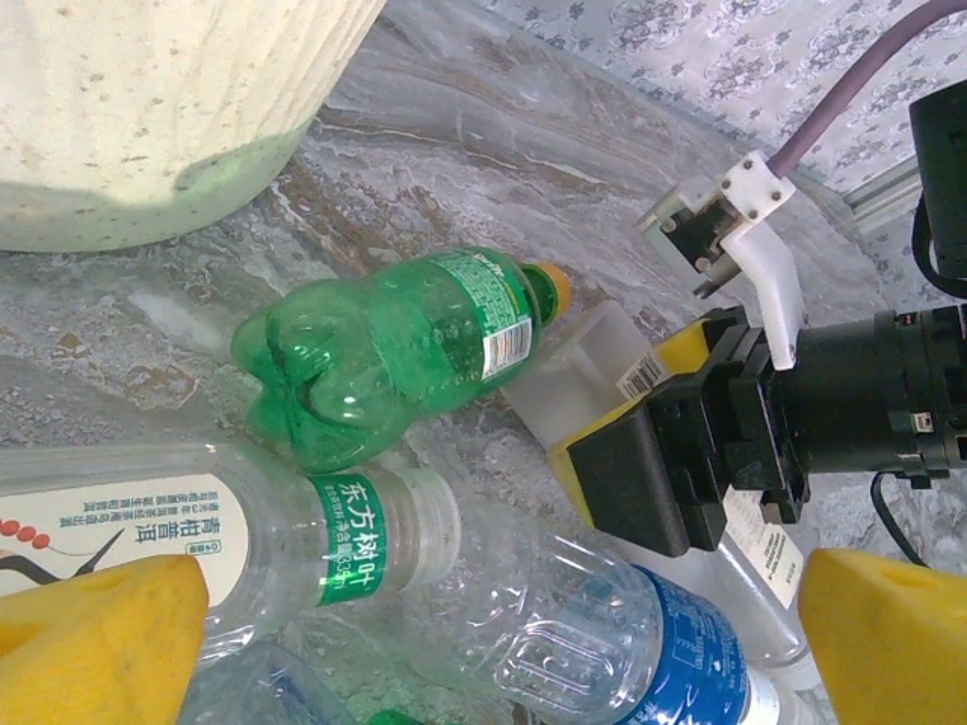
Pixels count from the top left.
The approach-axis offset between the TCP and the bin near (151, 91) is 3.5 inches.
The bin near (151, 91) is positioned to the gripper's left.
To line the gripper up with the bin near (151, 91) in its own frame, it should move 3.4 inches left and 2.8 inches up.
